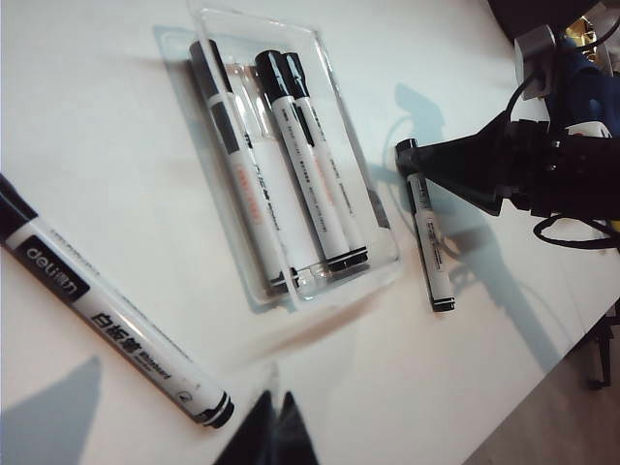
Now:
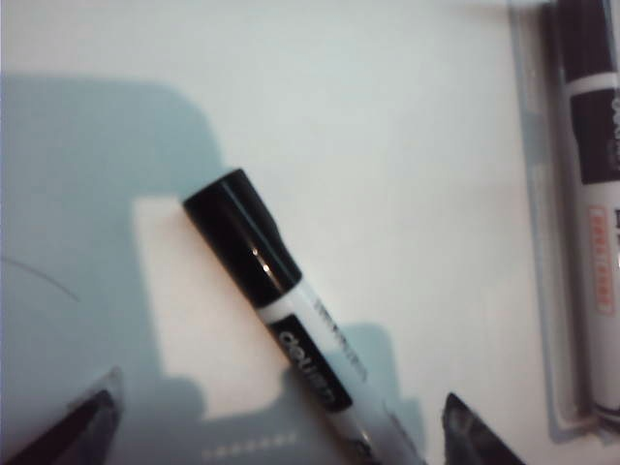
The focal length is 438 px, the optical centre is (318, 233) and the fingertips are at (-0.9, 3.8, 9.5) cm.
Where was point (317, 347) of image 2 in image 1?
[57, 255]
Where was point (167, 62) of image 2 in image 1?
out of view
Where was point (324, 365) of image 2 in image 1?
[64, 266]
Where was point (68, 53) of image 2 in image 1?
out of view
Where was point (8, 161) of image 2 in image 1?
out of view
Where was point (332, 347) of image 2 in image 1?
[68, 255]
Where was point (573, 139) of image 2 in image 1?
[218, 130]
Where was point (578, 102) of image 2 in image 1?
[213, 109]
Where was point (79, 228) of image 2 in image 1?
out of view
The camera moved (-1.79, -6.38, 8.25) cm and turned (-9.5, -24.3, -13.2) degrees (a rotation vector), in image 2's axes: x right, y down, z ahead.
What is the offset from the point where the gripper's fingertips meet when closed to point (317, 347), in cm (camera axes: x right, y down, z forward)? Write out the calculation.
Match in image 1: (57, 255)
Lens distortion: small
With the camera's turn undone = (57, 255) rotated by (9.5, 24.3, 13.2) degrees = (275, 151)
Shift in y = 151 − 347 = -196 px
Pixels from centre = 151 − 233 = -82 px
Depth = (focal length × move down − pixels from centre × move ahead) / shift = (438 × (-6.38) − (-82) × 8.25) / (-196) = (-2794.44 − (-676.5)) / (-196) = -2117.94 / (-196) = 10.8 cm
Right of the camera = (x − centre x) × depth / focal length = (317 − 318) × 10.8 / 438 = 0.0 cm
Down from the camera = (y − centre y) × depth / focal length = (347 − 233) × 10.8 / 438 = 2.8 cm
Offset = (right, down, depth) − fingertips = (0.0, 2.8, 10.8) − (-0.9, 3.8, 9.5) = (0.9, -1.0, 1.3) cm
If I closed now, would that point be between the fingertips? no
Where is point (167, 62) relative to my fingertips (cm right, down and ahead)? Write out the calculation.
Match in image 1: out of view, so can't triangulate
Estimated depth ≈ 11.0 cm
Right of the camera = (x − centre x) × depth / focal length = (167 − 318) × 11.0 / 438 = -3.8 cm
Down from the camera = (y − centre y) × depth / focal length = (62 − 233) × 11.0 / 438 = -4.3 cm
Offset = (right, down, depth) − fingertips = (-3.8, -4.3, 11.0) − (-0.9, 3.8, 9.5) = (-2.9, -8.1, 1.5) cm
If I closed now, would that point be between the fingertips? no
